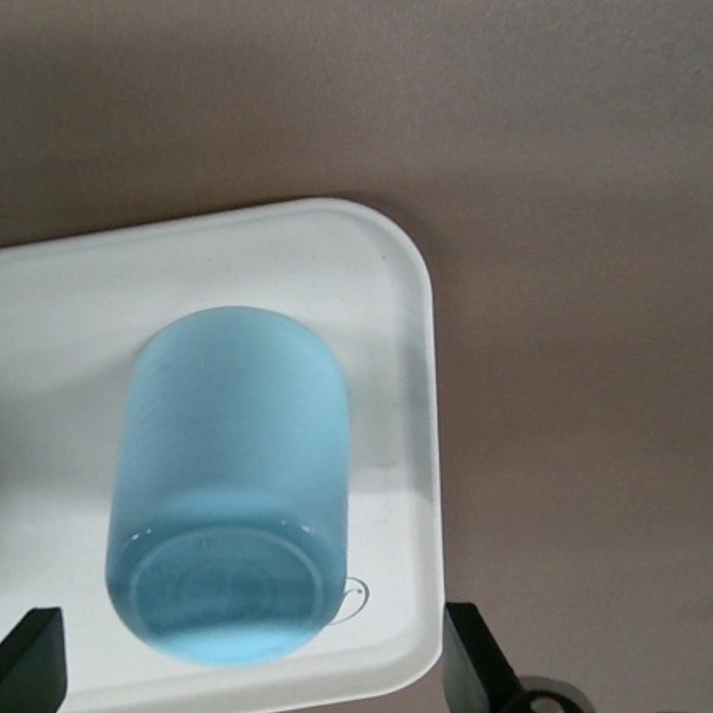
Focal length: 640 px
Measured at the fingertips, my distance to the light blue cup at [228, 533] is 41 mm.
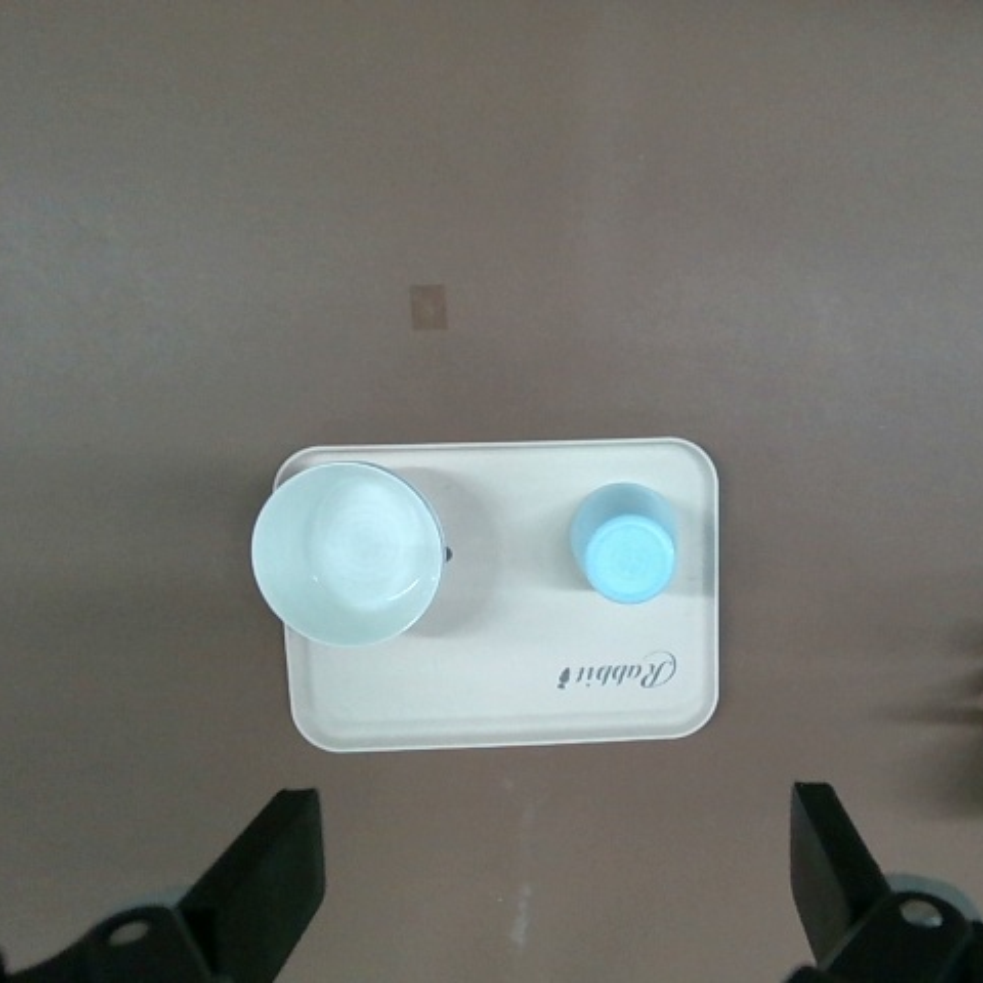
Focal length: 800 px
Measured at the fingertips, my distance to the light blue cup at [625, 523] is 316 mm.
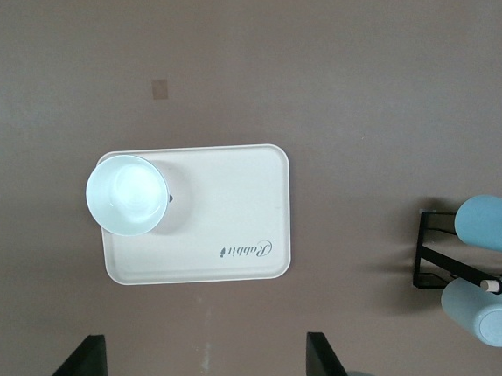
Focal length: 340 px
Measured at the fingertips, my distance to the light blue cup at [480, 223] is 448 mm.
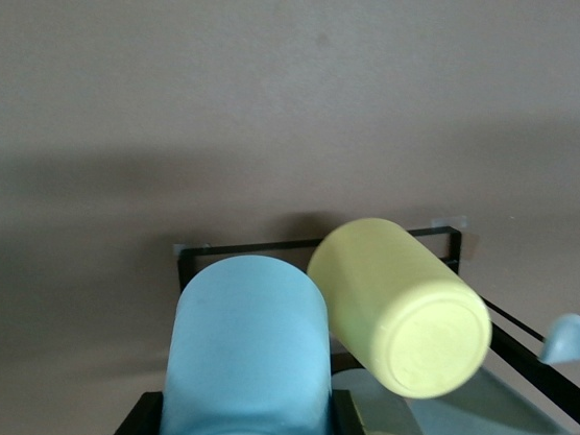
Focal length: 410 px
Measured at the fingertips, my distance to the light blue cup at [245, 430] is 46 mm.
